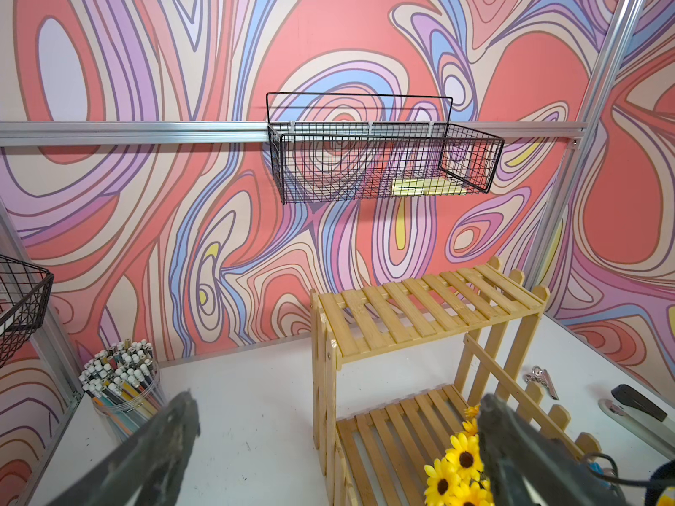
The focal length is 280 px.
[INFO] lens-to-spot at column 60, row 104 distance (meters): 0.41
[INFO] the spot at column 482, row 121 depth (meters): 0.64
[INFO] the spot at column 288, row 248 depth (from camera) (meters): 0.63
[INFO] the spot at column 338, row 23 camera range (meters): 0.49
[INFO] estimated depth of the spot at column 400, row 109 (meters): 0.59
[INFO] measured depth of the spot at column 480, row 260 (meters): 0.84
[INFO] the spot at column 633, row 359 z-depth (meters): 0.68
